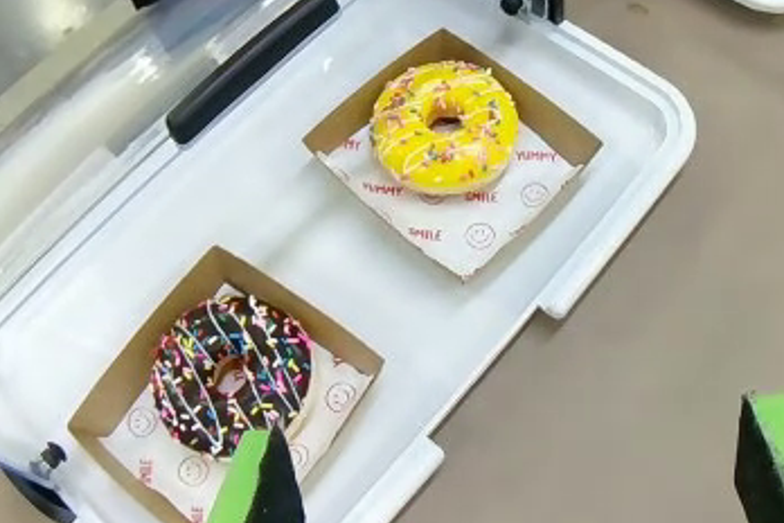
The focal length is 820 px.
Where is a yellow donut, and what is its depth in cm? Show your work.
Position in the image: (458, 158)
Edges: (372, 128), (517, 128)
Apparent span = 517 − 372 = 145 px
Physical span ≈ 9.0 cm
Distance from the camera = focal length × physical span ÷ apparent span = 820 × 9.0 ÷ 145 = 50.9 cm
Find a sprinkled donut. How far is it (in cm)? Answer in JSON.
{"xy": [233, 361], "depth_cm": 42.1}
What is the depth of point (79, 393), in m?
0.446
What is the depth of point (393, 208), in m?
0.504
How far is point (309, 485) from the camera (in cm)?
42.1
